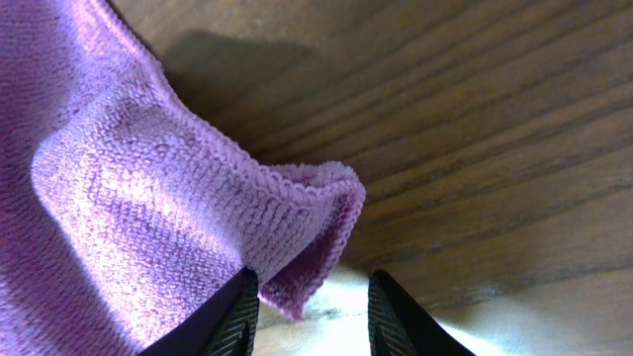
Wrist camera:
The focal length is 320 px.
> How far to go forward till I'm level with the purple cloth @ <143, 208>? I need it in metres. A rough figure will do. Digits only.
0.02
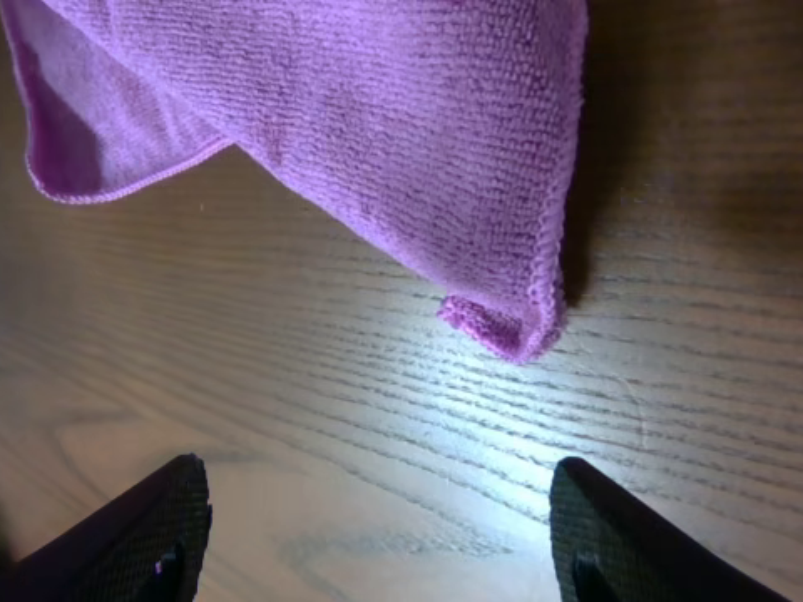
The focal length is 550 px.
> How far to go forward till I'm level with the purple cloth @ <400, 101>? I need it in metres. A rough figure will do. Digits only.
0.06
